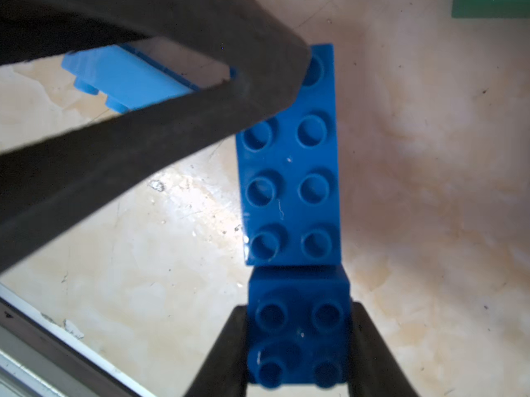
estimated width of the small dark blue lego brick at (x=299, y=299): 3.1 centimetres
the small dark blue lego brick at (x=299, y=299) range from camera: 8.3 centimetres
